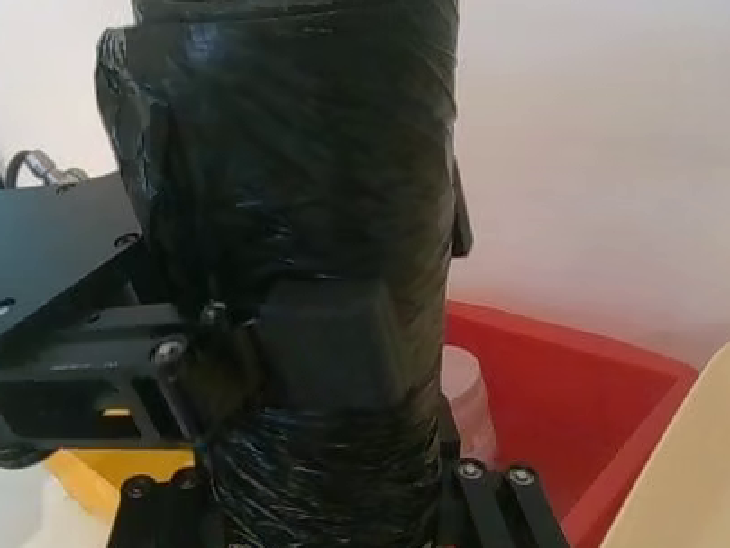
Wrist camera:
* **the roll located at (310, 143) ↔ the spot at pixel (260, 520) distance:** 78 mm
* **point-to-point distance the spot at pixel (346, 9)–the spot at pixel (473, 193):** 369 mm
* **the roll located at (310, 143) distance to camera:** 89 mm
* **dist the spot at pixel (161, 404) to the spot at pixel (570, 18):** 309 mm
